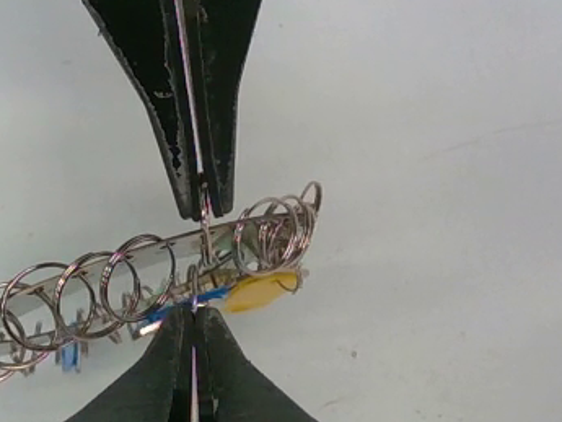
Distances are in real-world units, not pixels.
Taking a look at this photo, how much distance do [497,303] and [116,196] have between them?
279 millimetres

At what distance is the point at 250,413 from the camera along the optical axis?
84mm

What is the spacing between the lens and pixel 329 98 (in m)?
0.48

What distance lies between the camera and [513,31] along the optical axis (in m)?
0.57

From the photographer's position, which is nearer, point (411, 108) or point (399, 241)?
point (399, 241)

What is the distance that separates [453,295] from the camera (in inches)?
18.11

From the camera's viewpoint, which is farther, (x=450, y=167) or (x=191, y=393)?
(x=450, y=167)

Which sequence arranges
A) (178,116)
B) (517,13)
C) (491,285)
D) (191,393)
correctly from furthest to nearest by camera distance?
1. (517,13)
2. (491,285)
3. (178,116)
4. (191,393)

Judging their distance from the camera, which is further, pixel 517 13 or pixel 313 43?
pixel 517 13

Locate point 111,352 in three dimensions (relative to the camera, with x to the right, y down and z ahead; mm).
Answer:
(-99, 82, 359)

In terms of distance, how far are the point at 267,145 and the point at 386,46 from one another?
0.14 m

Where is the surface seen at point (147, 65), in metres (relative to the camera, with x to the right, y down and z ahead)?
(-0.027, -0.029, 0.126)

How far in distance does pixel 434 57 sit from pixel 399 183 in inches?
4.67

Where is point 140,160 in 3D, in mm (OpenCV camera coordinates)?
(-90, -32, 404)

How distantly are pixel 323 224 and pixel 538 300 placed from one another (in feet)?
0.57

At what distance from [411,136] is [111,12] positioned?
15.69 inches

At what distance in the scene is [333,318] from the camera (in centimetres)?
41.9

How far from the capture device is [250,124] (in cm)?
44.4

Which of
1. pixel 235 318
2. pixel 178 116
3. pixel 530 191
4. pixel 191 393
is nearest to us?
pixel 191 393

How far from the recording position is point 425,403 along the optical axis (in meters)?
0.42

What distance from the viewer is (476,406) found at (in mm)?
437

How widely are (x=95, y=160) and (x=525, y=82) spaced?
1.186 feet

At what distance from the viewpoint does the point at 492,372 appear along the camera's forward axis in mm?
451
